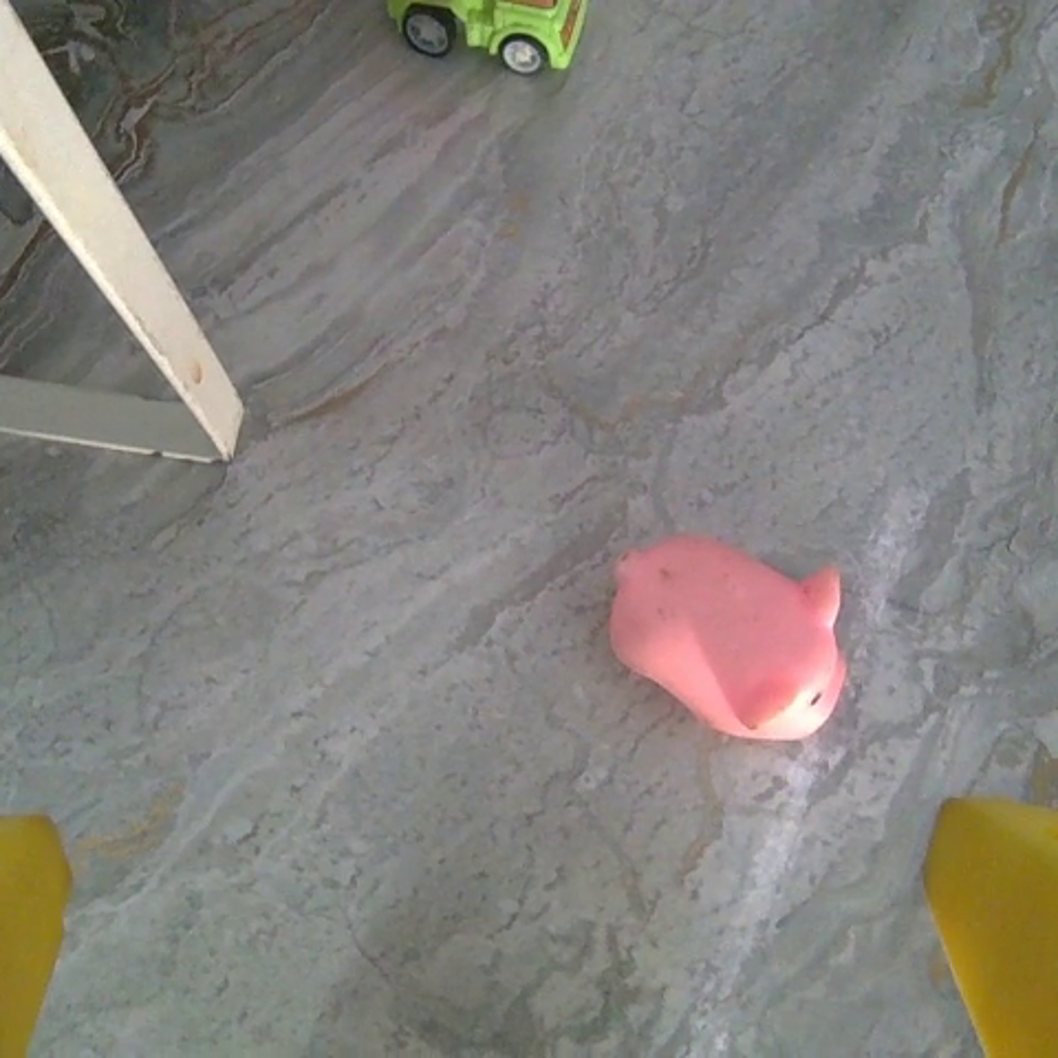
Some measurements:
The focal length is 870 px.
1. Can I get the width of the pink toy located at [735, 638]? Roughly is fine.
about 4 cm
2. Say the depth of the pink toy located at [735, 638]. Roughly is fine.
about 15 cm
